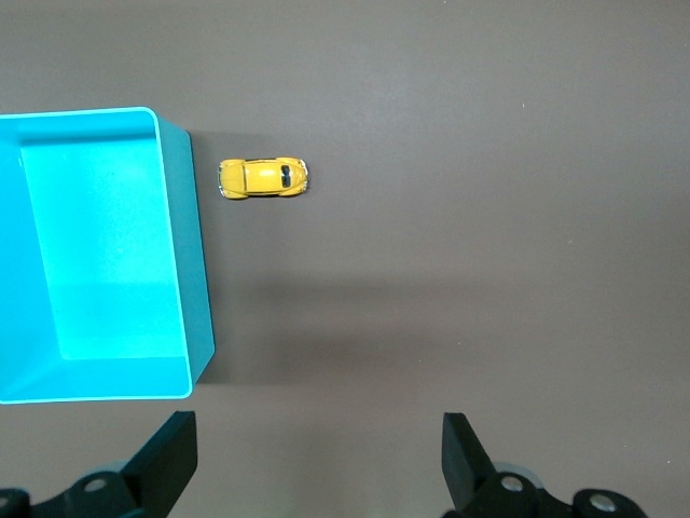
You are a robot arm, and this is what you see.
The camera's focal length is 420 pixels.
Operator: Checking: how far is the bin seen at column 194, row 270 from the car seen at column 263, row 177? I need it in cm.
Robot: Approximately 13.9 centimeters
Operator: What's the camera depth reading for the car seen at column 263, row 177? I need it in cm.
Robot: Approximately 50.2 centimeters
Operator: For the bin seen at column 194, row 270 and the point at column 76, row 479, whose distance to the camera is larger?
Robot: The point at column 76, row 479
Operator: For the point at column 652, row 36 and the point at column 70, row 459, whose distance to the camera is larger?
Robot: The point at column 70, row 459
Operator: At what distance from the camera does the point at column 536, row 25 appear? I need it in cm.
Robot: Approximately 48.4 centimeters
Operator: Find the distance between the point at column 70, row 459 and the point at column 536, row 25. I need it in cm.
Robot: Approximately 86.3 centimeters
